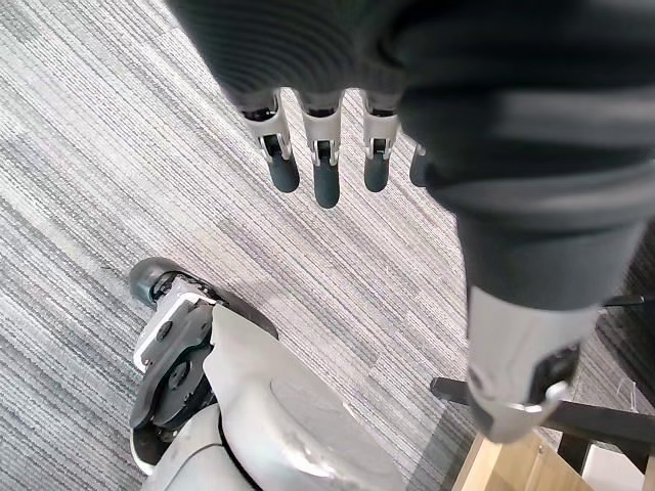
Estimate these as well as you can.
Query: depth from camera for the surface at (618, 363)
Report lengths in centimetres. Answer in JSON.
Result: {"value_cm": 65.7}
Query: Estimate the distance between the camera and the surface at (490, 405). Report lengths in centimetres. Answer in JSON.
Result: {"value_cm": 7.2}
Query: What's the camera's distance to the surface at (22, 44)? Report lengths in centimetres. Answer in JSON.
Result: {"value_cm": 41.6}
